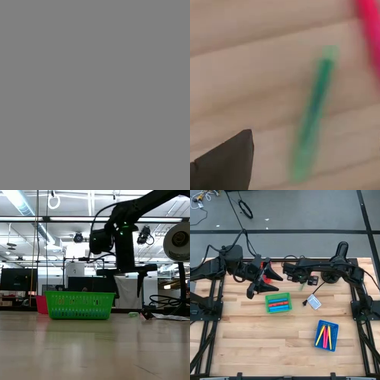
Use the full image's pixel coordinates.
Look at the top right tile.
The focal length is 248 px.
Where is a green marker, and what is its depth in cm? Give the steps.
Pixel: (313, 115)
Edges: (297, 182), (326, 47)
Span in the image = √((326 - 297)² + (182 - 47)²) = 138 px
True span ≈ 9.1 cm
Distance from the camera = focal length · true span / span in the image = 248 · 9.1 / 138 = 16.4 cm
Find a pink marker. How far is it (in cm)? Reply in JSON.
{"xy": [375, 29], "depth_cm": 15.0}
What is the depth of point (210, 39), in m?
0.15
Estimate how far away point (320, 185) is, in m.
0.17
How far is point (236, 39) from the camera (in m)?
0.15
